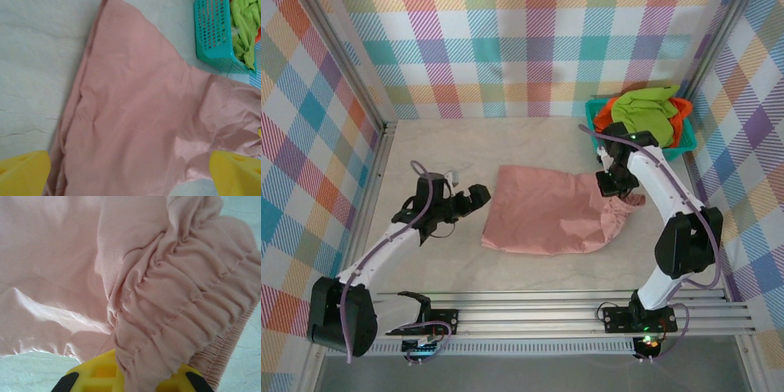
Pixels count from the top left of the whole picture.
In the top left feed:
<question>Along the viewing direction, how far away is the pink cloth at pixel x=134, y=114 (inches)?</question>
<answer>11.5 in</answer>
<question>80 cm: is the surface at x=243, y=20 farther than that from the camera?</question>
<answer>no</answer>
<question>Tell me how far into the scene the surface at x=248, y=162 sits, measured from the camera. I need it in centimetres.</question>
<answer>7.4 cm</answer>
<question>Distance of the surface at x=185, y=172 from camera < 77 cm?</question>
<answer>yes</answer>
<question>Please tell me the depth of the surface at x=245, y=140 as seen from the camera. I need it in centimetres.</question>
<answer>36.4 cm</answer>
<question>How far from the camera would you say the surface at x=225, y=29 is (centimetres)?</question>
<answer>41.2 cm</answer>
